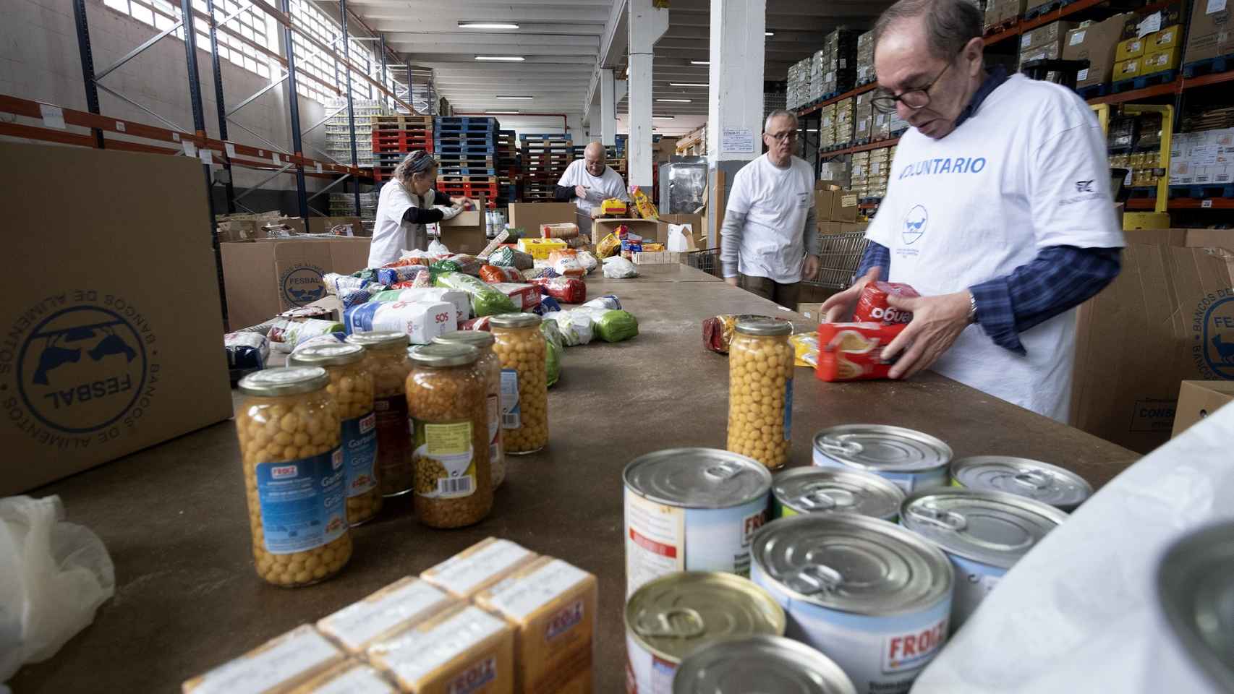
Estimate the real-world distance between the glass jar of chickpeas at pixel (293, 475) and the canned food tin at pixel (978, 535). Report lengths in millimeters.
Approximately 494 mm.
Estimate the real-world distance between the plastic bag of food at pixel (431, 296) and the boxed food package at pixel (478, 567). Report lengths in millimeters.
Approximately 722 mm.
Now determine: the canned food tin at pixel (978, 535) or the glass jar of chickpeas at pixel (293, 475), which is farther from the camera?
The glass jar of chickpeas is further away.
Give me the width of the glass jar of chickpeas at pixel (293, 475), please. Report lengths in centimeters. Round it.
Looks like 8 cm.
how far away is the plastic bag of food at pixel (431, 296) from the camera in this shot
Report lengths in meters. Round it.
The camera is 1.14 m from the plastic bag of food at pixel (431, 296).
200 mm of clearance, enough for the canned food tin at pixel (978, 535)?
Yes
